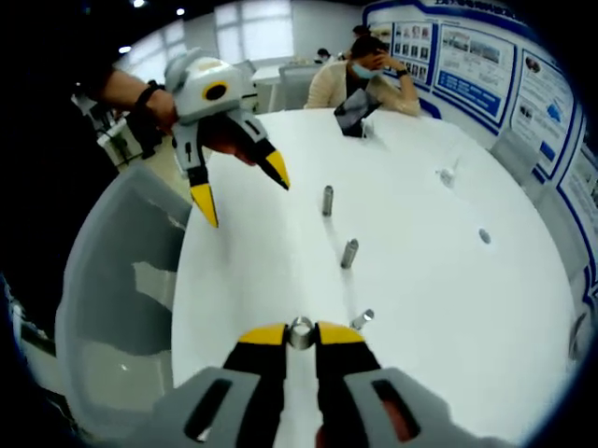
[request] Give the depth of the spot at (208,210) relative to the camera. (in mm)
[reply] 179 millimetres
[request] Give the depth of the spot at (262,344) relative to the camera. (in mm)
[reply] 76 millimetres
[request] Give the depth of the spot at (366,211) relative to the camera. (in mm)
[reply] 328 millimetres
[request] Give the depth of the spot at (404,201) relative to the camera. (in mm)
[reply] 342 millimetres
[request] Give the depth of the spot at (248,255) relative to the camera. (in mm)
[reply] 282 millimetres
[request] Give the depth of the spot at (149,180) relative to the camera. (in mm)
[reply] 271 millimetres
